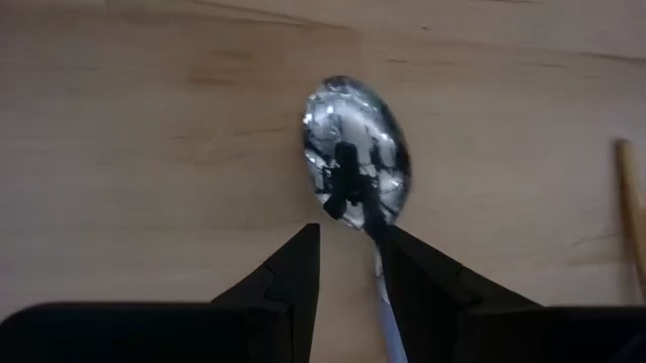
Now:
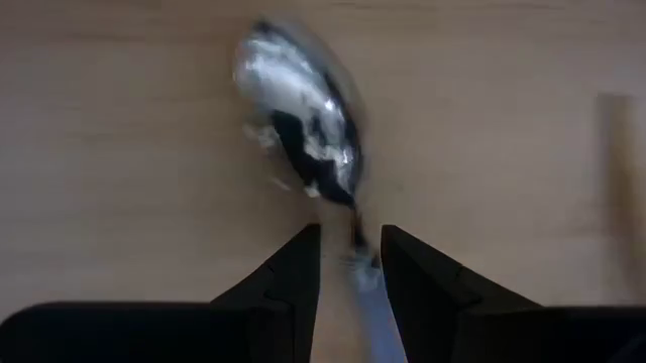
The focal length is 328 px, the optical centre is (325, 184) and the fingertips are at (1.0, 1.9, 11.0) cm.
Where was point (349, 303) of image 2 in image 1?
[375, 317]
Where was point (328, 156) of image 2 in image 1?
[380, 179]
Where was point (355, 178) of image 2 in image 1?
[402, 202]
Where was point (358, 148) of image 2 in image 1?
[409, 172]
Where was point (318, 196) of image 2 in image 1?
[362, 222]
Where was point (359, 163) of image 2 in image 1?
[407, 187]
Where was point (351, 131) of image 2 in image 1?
[403, 158]
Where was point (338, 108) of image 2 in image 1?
[393, 139]
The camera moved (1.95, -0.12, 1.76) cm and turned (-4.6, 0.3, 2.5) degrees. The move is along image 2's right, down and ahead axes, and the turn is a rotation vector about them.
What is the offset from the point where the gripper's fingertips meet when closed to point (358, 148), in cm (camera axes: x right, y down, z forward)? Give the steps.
Same point in image 1: (409, 172)
Lens distortion: small
Without the rotation = (409, 172) rotated by (4.6, -0.3, -2.5) degrees = (407, 142)
Disparity in x = 407 - 358 = 49 px
Pixels from centre = 407 - 325 = 82 px
Depth = (focal length * move right - pixels from centre * move ahead) / disparity = (328 * 1.95 - 82 * 1.76) / 49 = (639.6 - 144.32) / 49 = 495.28 / 49 = 10.1 cm
Right of the camera = (x - centre x) * depth / focal length = (358 - 325) * 10.1 / 328 = 1.0 cm
Down from the camera = (y - centre y) * depth / focal length = (148 - 184) * 10.1 / 328 = -1.1 cm
From the fingertips = (right, down, depth) - fingertips = (1.0, -1.1, 10.1) - (1.0, 1.9, 11.0) = (0.0, -3.0, -0.9) cm
Would closing now pinch that exact spot? no
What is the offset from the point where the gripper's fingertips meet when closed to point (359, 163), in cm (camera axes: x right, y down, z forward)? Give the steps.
Same point in image 1: (407, 187)
Lens distortion: small
Without the rotation = (407, 187) rotated by (4.6, -0.3, -2.5) degrees = (405, 157)
Disparity in x = 405 - 359 = 46 px
Pixels from centre = 405 - 325 = 80 px
Depth = (focal length * move right - pixels from centre * move ahead) / disparity = (328 * 1.95 - 80 * 1.76) / 46 = (639.6 - 140.8) / 46 = 498.8 / 46 = 10.8 cm
Right of the camera = (x - centre x) * depth / focal length = (359 - 325) * 10.8 / 328 = 1.1 cm
Down from the camera = (y - centre y) * depth / focal length = (163 - 184) * 10.8 / 328 = -0.7 cm
From the fingertips = (right, down, depth) - fingertips = (1.1, -0.7, 10.8) - (1.0, 1.9, 11.0) = (0.1, -2.6, -0.2) cm
Would closing now pinch that exact spot? no
